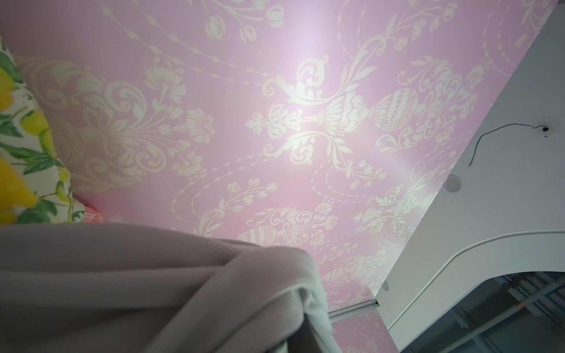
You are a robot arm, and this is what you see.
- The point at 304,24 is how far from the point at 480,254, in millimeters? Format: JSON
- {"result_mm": 2049}
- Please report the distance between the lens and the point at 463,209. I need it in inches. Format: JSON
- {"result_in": 59.8}
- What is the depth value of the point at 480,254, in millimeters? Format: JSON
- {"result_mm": 1480}
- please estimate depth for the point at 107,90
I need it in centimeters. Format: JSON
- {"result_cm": 24.2}
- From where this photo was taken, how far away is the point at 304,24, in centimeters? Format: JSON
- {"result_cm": 26.1}
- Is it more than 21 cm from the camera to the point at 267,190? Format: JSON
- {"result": true}
